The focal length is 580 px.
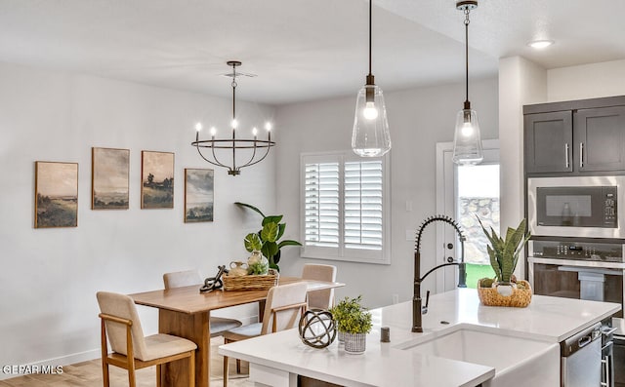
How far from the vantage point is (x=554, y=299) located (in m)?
3.38

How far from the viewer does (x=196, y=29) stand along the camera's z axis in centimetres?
385

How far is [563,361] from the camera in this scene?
8.22 ft

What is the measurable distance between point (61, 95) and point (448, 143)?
364cm

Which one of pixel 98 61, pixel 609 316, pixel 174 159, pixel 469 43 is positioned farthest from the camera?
pixel 174 159

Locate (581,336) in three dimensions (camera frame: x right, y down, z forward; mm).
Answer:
(1253, 668, 2701)

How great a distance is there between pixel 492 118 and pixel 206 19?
119 inches

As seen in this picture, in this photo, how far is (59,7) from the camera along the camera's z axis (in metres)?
3.36

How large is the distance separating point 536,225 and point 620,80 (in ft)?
4.17

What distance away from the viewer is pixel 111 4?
3.32 m

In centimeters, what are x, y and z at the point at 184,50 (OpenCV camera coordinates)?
(-97, -109, 439)

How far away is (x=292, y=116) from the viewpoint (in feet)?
23.2

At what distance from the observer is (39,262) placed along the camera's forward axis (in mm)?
4961

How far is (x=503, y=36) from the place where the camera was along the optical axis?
3740mm

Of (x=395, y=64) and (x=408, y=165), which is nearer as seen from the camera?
(x=395, y=64)

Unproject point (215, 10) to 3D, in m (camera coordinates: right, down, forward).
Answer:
(-0.58, -1.09, 3.44)

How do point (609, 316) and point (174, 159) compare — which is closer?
point (609, 316)

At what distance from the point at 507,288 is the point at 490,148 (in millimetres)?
2665

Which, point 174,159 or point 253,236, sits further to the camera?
point 174,159

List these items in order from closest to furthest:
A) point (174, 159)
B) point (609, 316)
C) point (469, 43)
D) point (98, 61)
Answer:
1. point (609, 316)
2. point (469, 43)
3. point (98, 61)
4. point (174, 159)

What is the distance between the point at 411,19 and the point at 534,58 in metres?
1.49

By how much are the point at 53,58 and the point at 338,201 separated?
130 inches

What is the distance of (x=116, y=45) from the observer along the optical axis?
4.22 m
